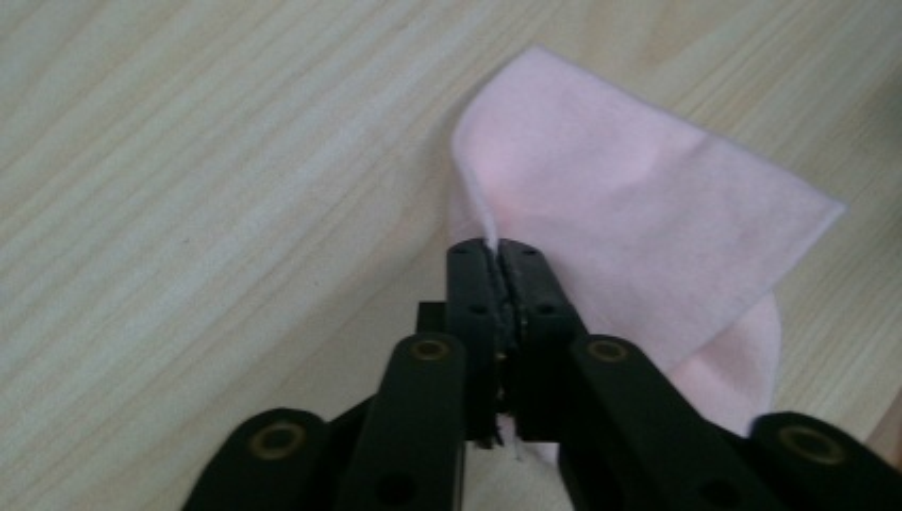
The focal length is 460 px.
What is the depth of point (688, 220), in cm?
11.2
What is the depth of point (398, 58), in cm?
13.0
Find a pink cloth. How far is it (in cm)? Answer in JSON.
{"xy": [671, 224], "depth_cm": 11.2}
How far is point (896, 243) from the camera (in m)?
0.14
